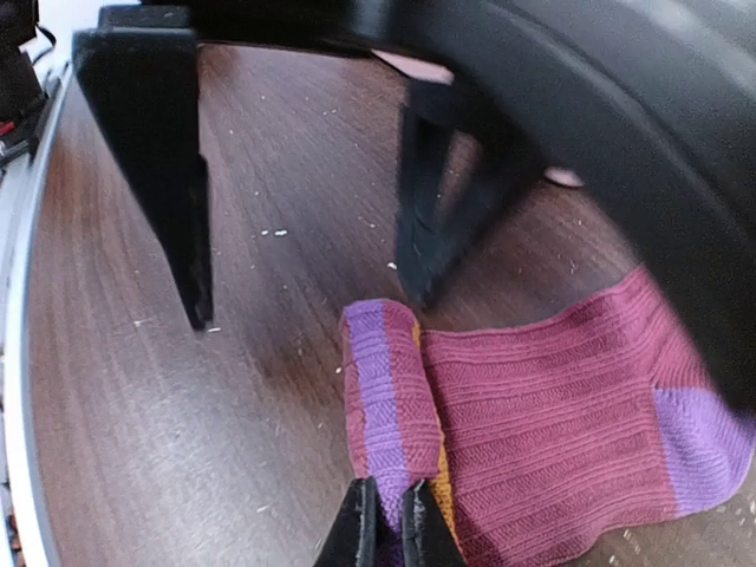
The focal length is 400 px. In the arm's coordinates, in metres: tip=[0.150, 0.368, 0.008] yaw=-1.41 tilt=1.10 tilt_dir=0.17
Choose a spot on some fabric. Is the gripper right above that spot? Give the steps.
Fabric: at (575, 425)
Going straight down, the gripper lands at: (390, 495)
Error right in the image ≈ 0.057 m
Error up in the image ≈ 0.018 m
Image right, in the arm's axes = (cos(yaw), sin(yaw)) = (cos(-1.41), sin(-1.41)) = (0.160, -0.987)
Image up, in the arm's axes = (-sin(yaw), cos(yaw)) = (0.987, 0.160)
Move = error right × image right + error up × image up = 0.057 × (0.160, -0.987) + 0.018 × (0.987, 0.160) = (0.027, -0.053) m
New position = tip + move = (0.150, 0.368) + (0.027, -0.053) = (0.177, 0.315) m
Length of the move = √(0.027² + (-0.053)²) = 0.059 m
Lined up (within 0.02 m)? 0.059 ≥ 0.02, so no
